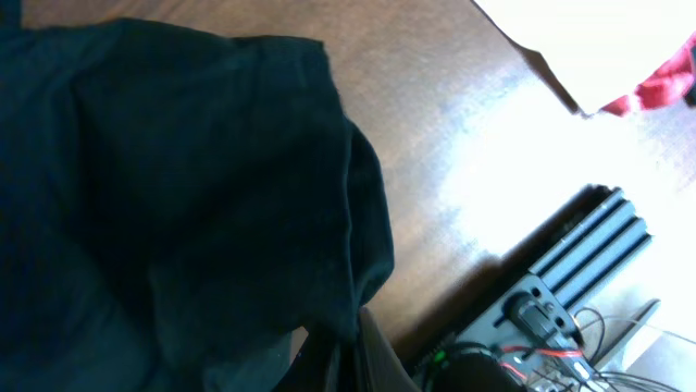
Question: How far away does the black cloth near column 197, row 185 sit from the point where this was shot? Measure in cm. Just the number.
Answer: 25.5

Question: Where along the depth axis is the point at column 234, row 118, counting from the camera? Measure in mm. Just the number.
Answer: 255

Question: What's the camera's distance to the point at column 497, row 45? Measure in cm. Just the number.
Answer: 27.7

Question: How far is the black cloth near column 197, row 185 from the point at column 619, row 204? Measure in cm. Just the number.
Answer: 33.9

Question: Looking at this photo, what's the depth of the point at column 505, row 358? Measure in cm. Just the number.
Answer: 26.8

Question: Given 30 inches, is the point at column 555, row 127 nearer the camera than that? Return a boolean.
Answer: true

